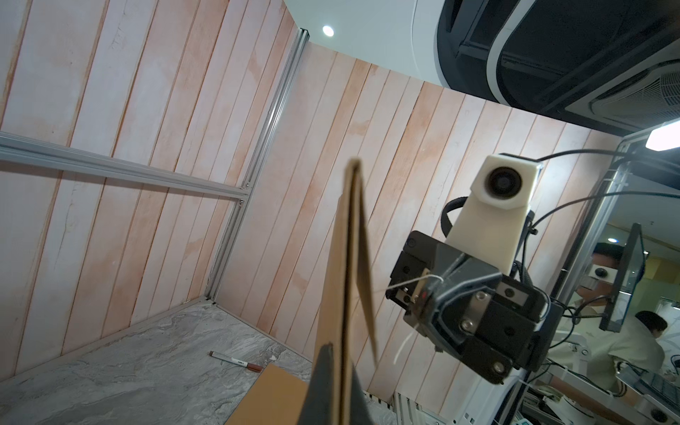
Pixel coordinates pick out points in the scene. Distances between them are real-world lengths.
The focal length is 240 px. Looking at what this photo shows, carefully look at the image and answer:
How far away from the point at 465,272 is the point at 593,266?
2.564 feet

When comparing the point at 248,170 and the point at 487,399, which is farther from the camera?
the point at 248,170

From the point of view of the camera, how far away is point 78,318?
491mm

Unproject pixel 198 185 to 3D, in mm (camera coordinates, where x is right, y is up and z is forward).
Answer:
(-369, 81, 648)

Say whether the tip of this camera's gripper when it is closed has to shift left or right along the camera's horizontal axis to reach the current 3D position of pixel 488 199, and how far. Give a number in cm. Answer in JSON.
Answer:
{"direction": "right", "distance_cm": 11.4}

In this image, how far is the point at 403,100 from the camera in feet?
2.61

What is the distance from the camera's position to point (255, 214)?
34.07 inches

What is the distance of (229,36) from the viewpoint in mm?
603

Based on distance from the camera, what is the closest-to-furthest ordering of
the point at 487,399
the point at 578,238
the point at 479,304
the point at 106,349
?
the point at 479,304
the point at 487,399
the point at 106,349
the point at 578,238

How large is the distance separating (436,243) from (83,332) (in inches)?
28.66

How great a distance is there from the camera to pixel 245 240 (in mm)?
868

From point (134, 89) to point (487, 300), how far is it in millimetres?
634

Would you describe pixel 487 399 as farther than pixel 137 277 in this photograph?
No

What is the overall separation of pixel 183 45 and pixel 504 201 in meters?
0.65

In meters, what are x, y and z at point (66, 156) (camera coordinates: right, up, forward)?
(-0.418, 0.091, 0.371)

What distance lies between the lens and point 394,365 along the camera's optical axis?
0.78 m

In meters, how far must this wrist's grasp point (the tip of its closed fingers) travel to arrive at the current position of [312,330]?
0.80

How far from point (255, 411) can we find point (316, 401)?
588 mm

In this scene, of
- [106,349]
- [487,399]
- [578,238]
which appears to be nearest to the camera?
[487,399]

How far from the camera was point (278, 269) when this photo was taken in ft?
2.79

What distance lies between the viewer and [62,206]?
0.41 metres

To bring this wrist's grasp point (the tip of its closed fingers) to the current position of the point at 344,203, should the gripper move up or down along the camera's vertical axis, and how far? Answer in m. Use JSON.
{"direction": "up", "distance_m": 0.055}

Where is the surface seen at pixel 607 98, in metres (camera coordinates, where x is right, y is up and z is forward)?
(2.183, 0.892, 1.893)

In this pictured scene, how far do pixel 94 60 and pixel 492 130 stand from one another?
95.8 cm

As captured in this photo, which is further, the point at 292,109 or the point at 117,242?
the point at 292,109

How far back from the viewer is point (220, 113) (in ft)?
2.16

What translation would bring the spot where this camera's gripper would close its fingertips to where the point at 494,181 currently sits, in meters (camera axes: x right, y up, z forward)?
(0.118, 0.075, 0.080)
